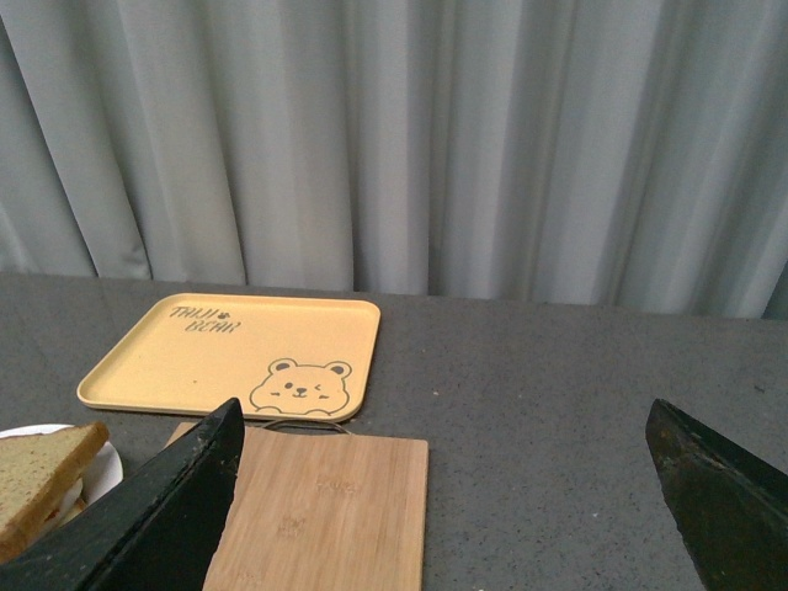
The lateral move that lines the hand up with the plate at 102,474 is 25.5 cm left.
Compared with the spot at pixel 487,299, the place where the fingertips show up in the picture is lower.
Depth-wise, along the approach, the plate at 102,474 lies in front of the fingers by 20.5 cm.
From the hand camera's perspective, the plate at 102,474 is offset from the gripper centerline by 26.2 cm down.
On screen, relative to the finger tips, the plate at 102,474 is lower.
